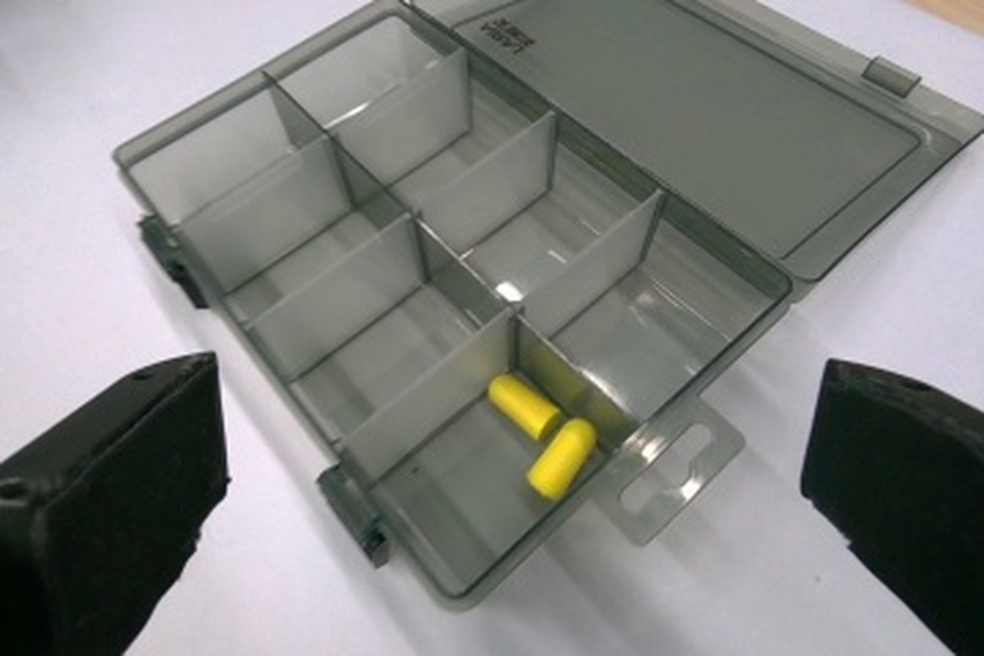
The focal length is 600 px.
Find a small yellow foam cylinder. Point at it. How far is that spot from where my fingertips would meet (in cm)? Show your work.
Where the fingertips would meet: at (499, 362), depth ≈ 11.2 cm
Small yellow foam cylinder: at (556, 468), depth ≈ 17.0 cm
Forward = object depth − fingertip depth = 17.0 − 11.2 = 5.8 cm
Right of the fingertips ≈ 2.1 cm
Down from the fingertips ≈ 3.4 cm
Distance = √(forward² + right² + down²) = √(5.8² + 2.1² + 3.4²) = 7.0 cm
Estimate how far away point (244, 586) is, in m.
0.181
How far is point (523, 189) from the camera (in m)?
0.225
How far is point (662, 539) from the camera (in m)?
0.177
